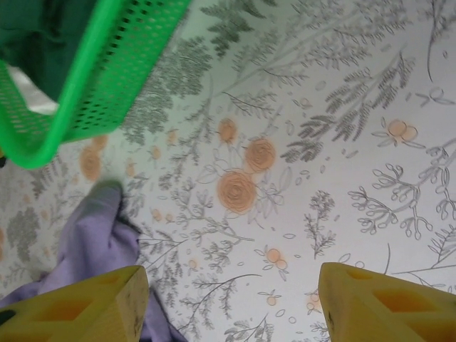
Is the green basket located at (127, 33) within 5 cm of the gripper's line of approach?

no

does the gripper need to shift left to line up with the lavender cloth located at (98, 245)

yes

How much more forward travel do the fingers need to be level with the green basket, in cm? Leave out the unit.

17.9

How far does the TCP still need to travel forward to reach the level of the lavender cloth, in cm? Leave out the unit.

16.9

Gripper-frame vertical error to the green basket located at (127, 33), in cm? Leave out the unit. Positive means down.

-7.8

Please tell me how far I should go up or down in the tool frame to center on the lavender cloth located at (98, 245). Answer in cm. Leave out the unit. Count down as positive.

12.8

